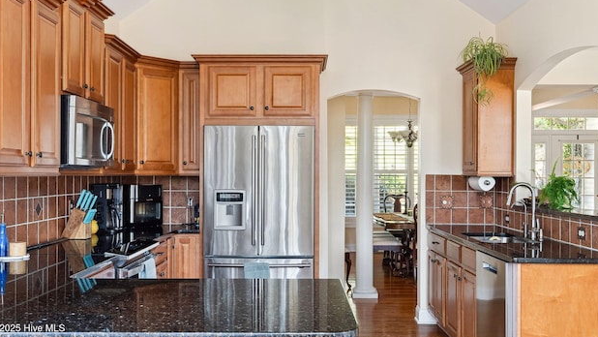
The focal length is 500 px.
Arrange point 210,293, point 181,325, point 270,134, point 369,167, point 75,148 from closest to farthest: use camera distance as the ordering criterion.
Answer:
point 181,325
point 210,293
point 75,148
point 270,134
point 369,167

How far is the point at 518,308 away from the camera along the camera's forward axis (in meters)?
2.87

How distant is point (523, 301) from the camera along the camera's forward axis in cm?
287

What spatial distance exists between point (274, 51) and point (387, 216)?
12.0 feet

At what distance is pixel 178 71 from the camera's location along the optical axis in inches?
175

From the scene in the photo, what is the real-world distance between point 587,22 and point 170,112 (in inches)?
128

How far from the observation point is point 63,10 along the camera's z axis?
286cm

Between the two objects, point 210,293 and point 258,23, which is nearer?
point 210,293

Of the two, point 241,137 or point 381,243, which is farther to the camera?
point 381,243

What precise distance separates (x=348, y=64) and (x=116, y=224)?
8.28ft

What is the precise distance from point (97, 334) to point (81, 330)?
0.06 m

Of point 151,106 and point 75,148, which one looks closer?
point 75,148

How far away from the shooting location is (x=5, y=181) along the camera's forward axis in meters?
2.95

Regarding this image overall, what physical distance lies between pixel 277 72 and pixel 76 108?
1738mm

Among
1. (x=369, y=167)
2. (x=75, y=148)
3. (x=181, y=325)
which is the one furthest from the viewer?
(x=369, y=167)

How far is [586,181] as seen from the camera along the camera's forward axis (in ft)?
24.7

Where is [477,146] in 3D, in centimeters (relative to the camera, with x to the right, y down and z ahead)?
(150, -18, 420)

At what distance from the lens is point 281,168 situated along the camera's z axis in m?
4.09

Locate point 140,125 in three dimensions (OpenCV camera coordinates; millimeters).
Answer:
(-1355, -369, 4285)

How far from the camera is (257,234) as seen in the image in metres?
4.09

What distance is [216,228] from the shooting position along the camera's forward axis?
4.11m

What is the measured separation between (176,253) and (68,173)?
127 centimetres

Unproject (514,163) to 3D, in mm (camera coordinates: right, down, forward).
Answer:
(1796, -45, 4168)
